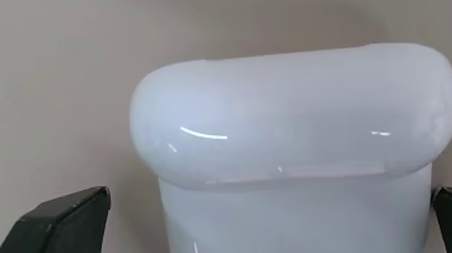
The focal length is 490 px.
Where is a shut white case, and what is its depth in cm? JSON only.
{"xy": [293, 146], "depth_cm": 7.3}
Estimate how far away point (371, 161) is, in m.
0.07
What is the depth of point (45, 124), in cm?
10.3
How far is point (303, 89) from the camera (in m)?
0.07
